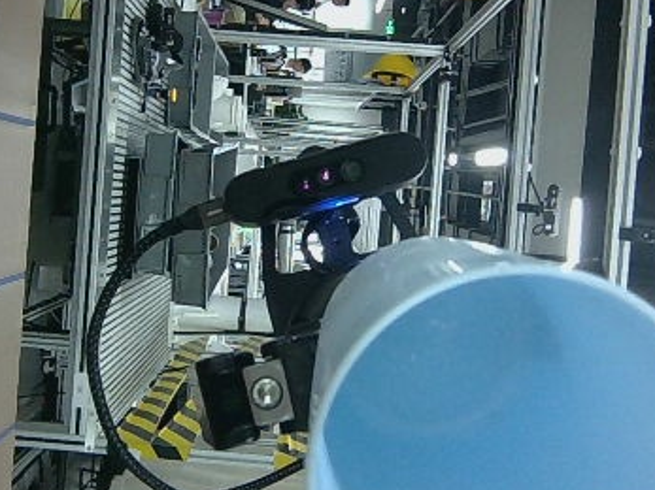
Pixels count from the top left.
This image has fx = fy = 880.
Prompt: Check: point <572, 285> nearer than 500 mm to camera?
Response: yep

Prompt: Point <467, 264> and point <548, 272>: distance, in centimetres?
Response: roughly 1.8 cm

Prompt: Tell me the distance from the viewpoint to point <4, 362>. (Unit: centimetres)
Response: roughly 129.4 cm

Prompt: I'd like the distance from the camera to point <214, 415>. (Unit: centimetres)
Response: roughly 30.7 cm

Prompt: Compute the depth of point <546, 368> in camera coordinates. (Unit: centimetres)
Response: roughly 26.0 cm

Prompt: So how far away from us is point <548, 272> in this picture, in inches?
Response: roughly 7.8 in

